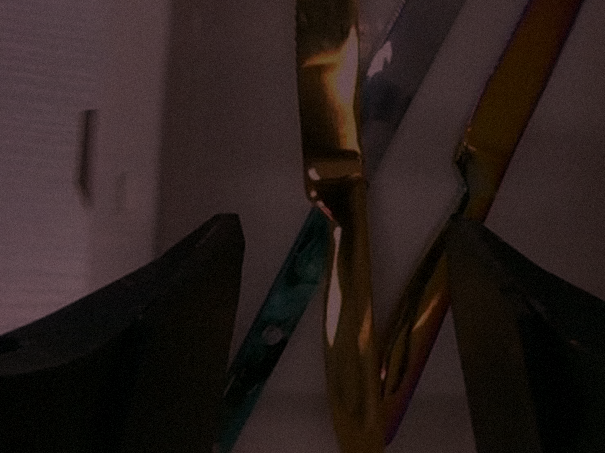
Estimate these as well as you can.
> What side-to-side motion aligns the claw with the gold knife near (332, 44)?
0.3 cm to the left
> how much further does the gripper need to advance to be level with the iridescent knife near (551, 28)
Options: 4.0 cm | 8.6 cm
8.6 cm
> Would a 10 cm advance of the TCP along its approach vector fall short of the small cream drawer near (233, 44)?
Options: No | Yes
No
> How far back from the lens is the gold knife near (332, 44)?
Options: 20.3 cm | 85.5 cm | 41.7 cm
20.3 cm
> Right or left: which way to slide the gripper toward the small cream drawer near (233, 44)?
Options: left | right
left
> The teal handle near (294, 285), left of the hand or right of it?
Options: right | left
left
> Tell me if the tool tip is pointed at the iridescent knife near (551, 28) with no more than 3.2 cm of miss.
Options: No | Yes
No
